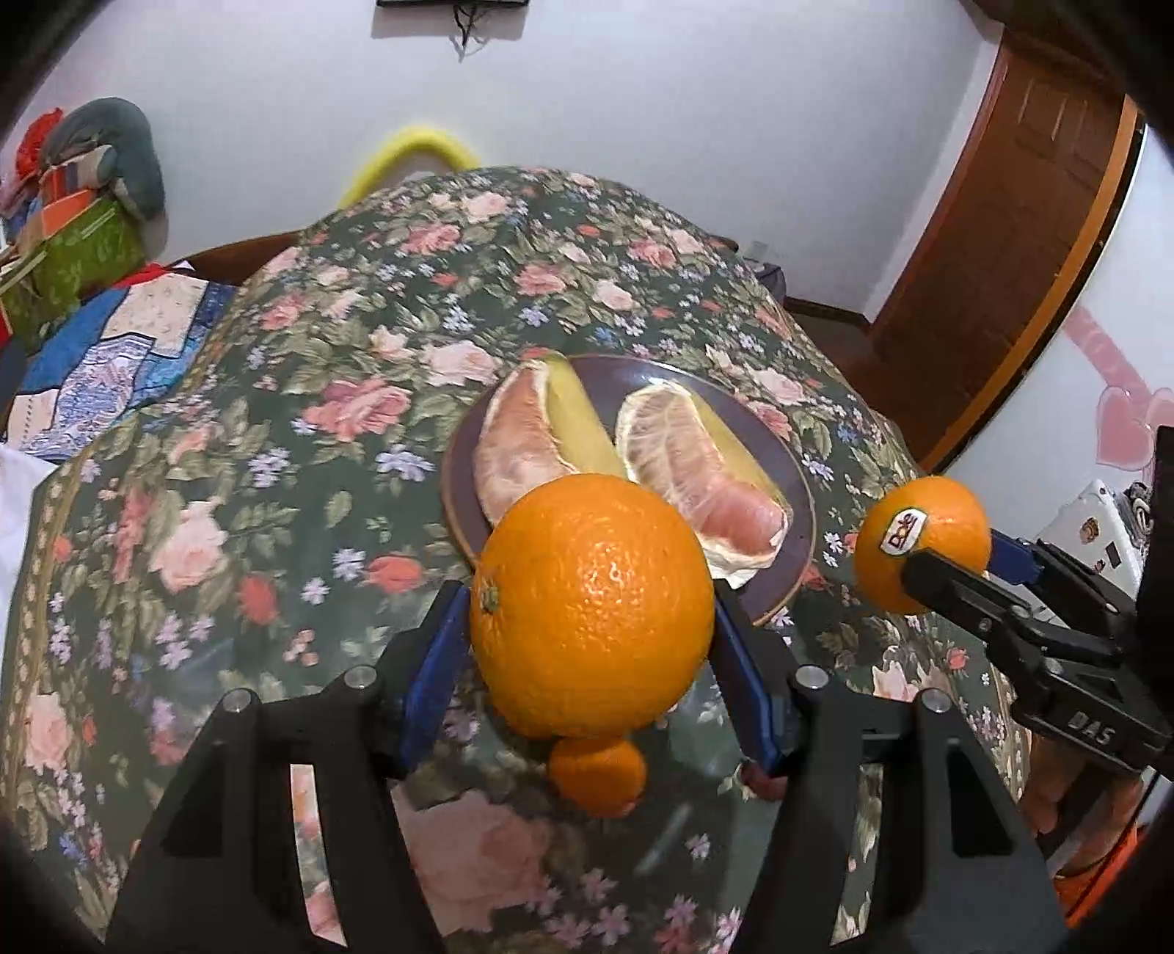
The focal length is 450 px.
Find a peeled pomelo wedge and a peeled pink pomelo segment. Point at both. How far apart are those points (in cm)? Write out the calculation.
Peeled pomelo wedge: pixel (544, 432), depth ≈ 20.1 cm
Peeled pink pomelo segment: pixel (674, 445), depth ≈ 21.1 cm
Gap across the image ≈ 6.1 cm
Depth gap = 21.1 - 20.1 = 1.0 cm
Total distance = √(gap across the image² + depth gap²) = √(6.1² + 1.0²) = 6.2 cm
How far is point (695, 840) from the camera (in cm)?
12.4
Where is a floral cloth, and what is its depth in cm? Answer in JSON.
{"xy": [254, 531], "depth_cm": 16.0}
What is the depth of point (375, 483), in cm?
19.9
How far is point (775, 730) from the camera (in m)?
0.063
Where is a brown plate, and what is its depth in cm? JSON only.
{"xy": [609, 379], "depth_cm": 28.0}
